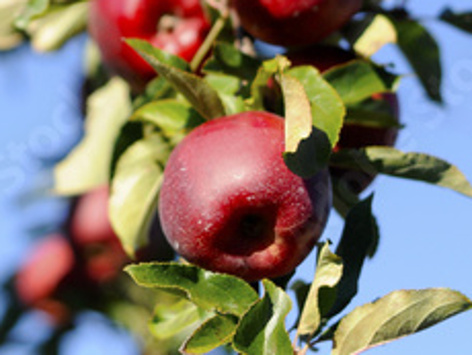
[request] What distance is the red apple near 241,200 from the camera at? No need to be exact. Reply in plain English.
[reply] The distance between the lens and the red apple near 241,200 is 695 millimeters.
[request] Please identify which of the point at 243,128 and the point at 409,35 is nearest the camera. Reply in plain English.
[reply] Of the point at 243,128 and the point at 409,35, the one in front from the camera's view is the point at 243,128.
[request] The point at 226,64 is how far from the camera? No need to be exact. Reply in plain English.
[reply] The point at 226,64 is at a depth of 782 millimeters.
[request] please estimate depth for the point at 179,179
No need to be exact. Reply in plain English.
[reply] The depth of the point at 179,179 is 712 millimeters.
[request] How far is the point at 243,128 located from the red apple near 241,200? No need to be exact. Reply in plain English.
[reply] The vector from the point at 243,128 to the red apple near 241,200 has a length of 31 millimeters.
